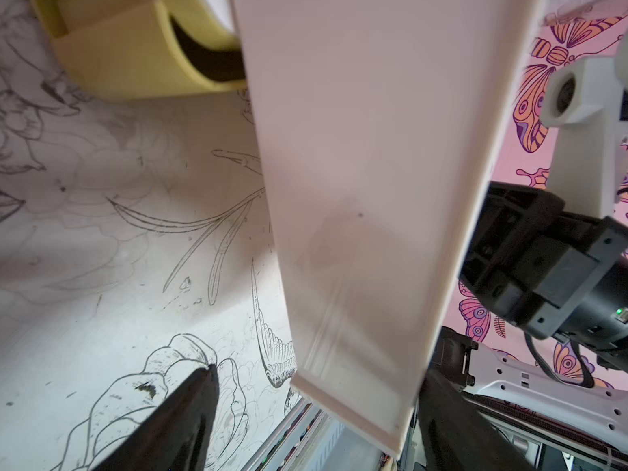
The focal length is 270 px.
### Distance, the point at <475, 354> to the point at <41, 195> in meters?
0.494

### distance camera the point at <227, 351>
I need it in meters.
0.181

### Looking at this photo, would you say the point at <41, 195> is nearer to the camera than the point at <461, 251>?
No.

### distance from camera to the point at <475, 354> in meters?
0.409

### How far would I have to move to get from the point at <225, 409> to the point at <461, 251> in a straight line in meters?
0.188

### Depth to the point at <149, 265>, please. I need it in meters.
0.128

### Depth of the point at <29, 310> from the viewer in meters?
0.096

